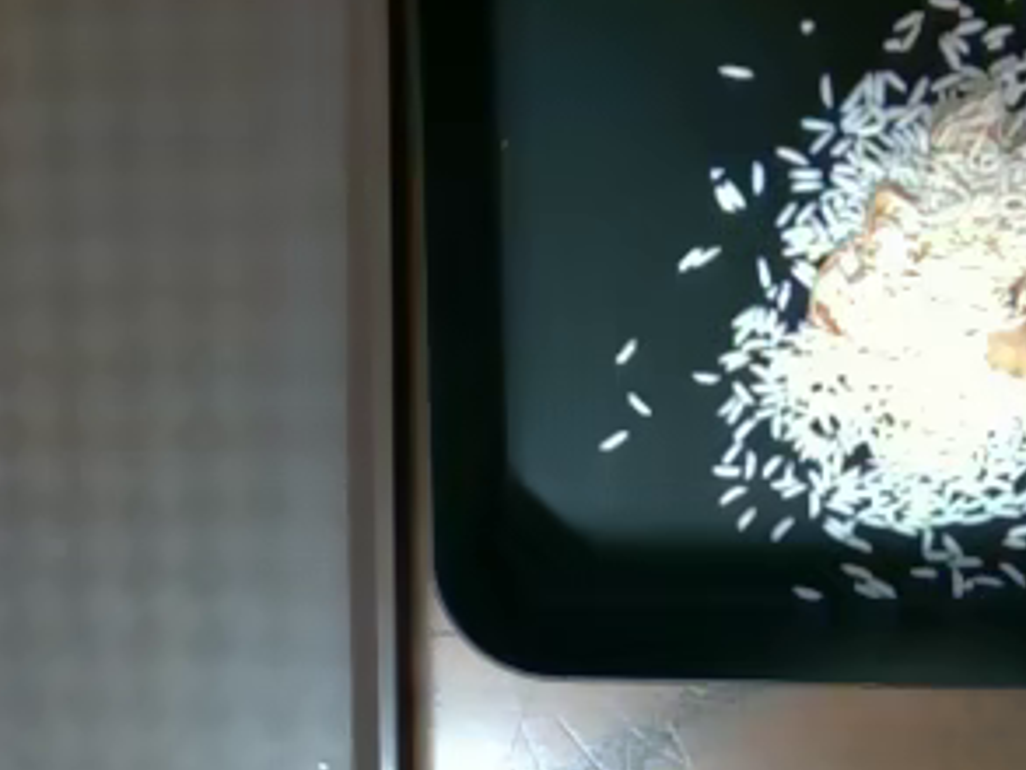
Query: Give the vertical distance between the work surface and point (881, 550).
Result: 0.0 cm
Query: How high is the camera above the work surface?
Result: 26.6 cm
